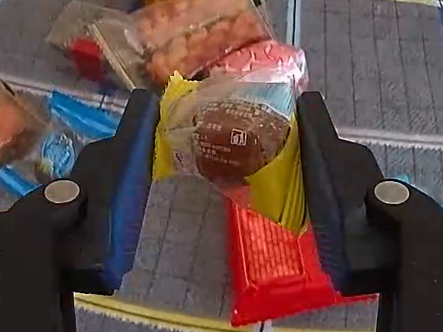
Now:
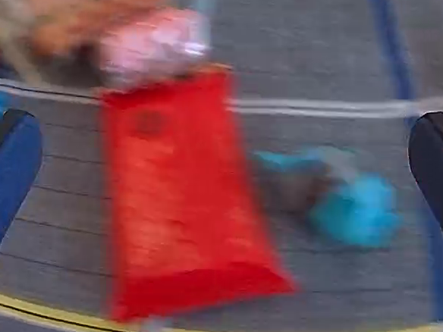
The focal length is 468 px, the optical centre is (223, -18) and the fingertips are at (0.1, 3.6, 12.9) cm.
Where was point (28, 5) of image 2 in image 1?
[141, 33]
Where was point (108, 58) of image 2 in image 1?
[220, 87]
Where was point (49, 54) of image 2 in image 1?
[164, 83]
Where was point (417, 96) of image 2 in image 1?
out of view
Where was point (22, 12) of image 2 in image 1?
[134, 39]
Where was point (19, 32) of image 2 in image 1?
[132, 59]
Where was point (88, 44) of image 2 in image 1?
[200, 74]
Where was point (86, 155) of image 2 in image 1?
[197, 174]
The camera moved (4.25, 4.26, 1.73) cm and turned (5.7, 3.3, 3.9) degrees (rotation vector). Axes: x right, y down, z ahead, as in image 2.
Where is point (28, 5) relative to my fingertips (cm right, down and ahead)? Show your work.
Same point in image 1: (141, 33)
Lens distortion: too large to triangulate
Depth ≈ 21.7 cm
Right of the camera ≈ -9.7 cm
Down from the camera ≈ 1.1 cm
Offset = (right, down, depth) - fingertips = (-9.7, 1.1, 21.7) - (0.1, 3.6, 12.9) = (-9.8, -2.5, 8.8) cm
Would closing now pinch that exact spot? no
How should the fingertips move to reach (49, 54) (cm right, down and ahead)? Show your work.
Same point in image 1: (164, 83)
Lens distortion: too large to triangulate
Depth ≈ 20.8 cm
Right of the camera ≈ -8.2 cm
Down from the camera ≈ 3.4 cm
Offset = (right, down, depth) - fingertips = (-8.2, 3.4, 20.8) - (0.1, 3.6, 12.9) = (-8.3, -0.2, 7.9) cm
Would closing now pinch that exact spot? no
